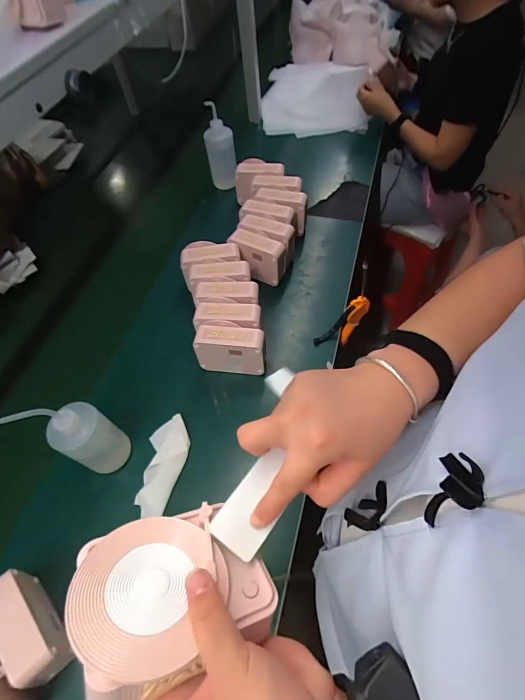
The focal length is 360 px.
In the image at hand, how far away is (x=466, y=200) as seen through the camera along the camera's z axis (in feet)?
3.66

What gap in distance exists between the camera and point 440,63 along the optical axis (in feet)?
3.01

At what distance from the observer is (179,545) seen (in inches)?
10.92

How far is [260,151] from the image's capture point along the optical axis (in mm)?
1273

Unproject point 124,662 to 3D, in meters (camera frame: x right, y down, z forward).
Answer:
(-0.079, 0.179, 0.208)

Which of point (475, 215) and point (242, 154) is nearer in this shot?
point (475, 215)

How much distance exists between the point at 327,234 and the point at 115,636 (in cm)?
86.0

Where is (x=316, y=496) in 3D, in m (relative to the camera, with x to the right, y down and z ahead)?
(0.042, 0.113, 0.280)

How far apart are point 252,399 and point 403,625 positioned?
48.1cm

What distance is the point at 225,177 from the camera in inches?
38.23

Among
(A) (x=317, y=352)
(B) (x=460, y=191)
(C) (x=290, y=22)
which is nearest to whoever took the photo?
(A) (x=317, y=352)

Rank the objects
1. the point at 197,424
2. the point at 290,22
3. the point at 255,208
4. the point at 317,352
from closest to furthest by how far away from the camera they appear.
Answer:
the point at 197,424
the point at 317,352
the point at 255,208
the point at 290,22

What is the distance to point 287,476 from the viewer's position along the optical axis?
0.26 meters

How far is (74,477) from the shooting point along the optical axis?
0.65m

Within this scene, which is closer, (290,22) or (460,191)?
(460,191)

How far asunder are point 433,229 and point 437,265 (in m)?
0.25

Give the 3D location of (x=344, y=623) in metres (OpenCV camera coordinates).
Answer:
(0.067, 0.221, 0.294)

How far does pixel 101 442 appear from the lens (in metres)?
0.56

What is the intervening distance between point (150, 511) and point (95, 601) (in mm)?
372

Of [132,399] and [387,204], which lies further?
[387,204]

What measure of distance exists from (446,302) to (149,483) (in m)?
0.52

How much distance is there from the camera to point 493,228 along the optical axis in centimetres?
116.7

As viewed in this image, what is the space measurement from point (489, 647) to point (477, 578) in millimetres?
27
